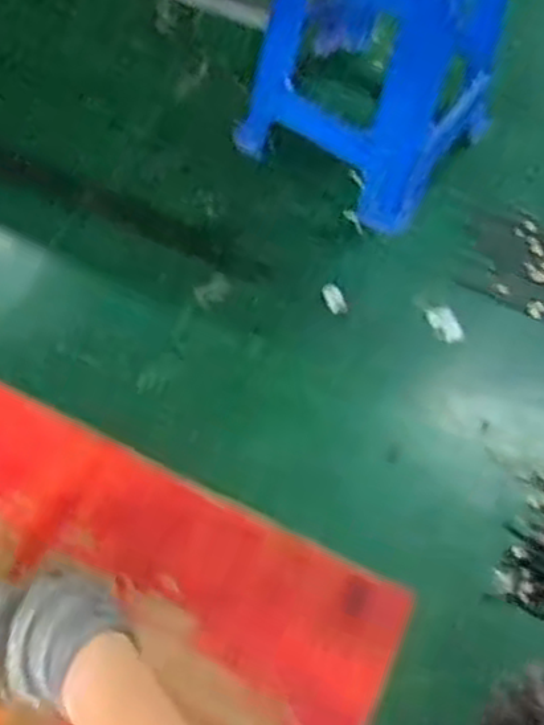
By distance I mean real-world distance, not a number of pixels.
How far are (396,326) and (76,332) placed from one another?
589mm

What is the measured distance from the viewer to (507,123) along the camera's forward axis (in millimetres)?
2041

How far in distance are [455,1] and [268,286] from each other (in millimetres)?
605

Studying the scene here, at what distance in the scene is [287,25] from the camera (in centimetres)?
171.1

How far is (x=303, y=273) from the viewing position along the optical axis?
1.725 metres

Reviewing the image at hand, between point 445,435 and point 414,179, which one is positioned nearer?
point 445,435

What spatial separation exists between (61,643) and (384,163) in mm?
1446

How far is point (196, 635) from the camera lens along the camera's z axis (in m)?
0.664

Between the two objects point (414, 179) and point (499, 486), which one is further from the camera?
point (414, 179)

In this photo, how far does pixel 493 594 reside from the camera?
148.6 cm

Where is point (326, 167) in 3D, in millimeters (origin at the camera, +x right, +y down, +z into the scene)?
(108, -390, 1850)

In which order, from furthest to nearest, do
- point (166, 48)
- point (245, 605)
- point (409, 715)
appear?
point (166, 48) > point (409, 715) > point (245, 605)

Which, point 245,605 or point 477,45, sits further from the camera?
point 477,45

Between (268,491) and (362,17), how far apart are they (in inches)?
35.49

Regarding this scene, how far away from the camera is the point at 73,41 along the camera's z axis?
6.588 ft

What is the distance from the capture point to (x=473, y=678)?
1.407 meters

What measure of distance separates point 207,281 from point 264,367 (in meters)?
0.192

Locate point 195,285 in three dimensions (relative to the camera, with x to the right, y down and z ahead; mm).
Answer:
(-141, -142, 1692)

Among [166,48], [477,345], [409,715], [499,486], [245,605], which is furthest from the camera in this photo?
[166,48]

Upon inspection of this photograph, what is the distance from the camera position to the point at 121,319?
165.6 cm

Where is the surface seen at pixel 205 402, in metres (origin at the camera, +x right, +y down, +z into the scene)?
(-0.118, 0.072, 1.638)

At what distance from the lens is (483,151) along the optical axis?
206.4cm

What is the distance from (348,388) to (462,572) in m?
0.374
